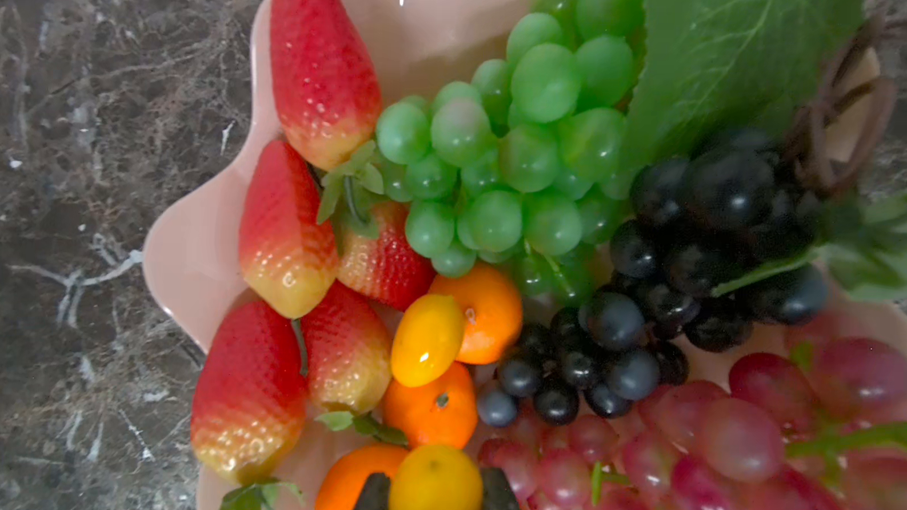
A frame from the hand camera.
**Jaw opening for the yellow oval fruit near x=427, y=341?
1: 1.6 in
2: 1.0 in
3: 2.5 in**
2

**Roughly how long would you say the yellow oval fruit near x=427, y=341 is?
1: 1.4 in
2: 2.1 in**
1

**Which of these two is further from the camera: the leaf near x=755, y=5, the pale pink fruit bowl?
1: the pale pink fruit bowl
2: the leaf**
1

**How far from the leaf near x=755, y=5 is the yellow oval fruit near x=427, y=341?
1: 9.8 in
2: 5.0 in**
2

